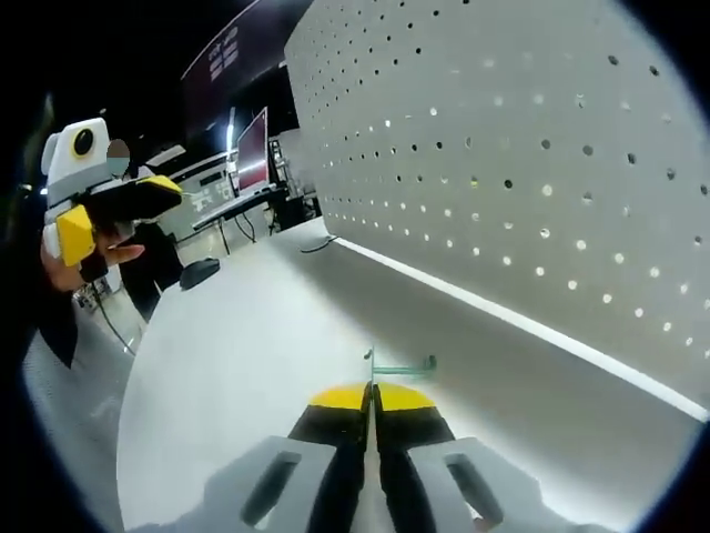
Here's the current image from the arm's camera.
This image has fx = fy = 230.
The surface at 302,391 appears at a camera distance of 141 millimeters.
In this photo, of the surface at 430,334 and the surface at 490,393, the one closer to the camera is the surface at 490,393.
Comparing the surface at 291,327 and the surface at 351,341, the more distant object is the surface at 291,327.
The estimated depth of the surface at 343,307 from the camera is 222 millimeters.
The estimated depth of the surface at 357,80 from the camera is 169 millimeters.
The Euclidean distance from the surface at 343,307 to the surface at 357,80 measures 223 millimeters.
